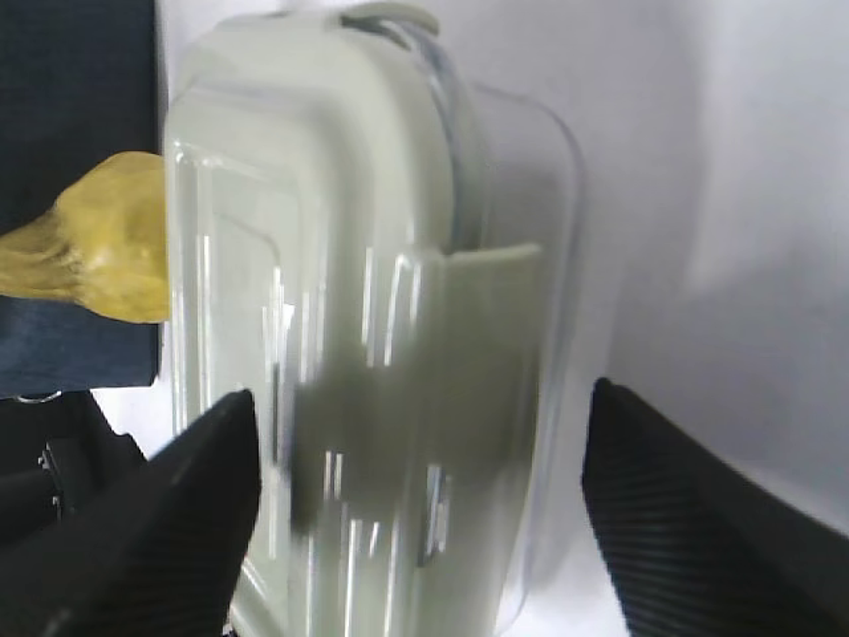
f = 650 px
Question: Does pointing the jaws straight at the lunch box located at (x=357, y=266) require an upward or a downward shift in the gripper camera image?
Answer: Going by the hand-eye camera, the hand must shift toward the lunch box located at (x=357, y=266) up.

Question: Forward distance along the gripper's pointing direction, fingertips to the pear located at (x=105, y=244), in centimeters?
Answer: To be level with the pear located at (x=105, y=244), the gripper must still advance 14.0 cm.

Question: How far sideways must you move the gripper to be aligned with the lunch box located at (x=357, y=266), in centimeters?
Answer: Compared with the fingertips, the lunch box located at (x=357, y=266) sits off to the side by 0.9 cm to the left.

Question: Left or right of the claw is the pear located at (x=105, y=244)?
Answer: Relative to the gripper, the pear located at (x=105, y=244) is on the left.

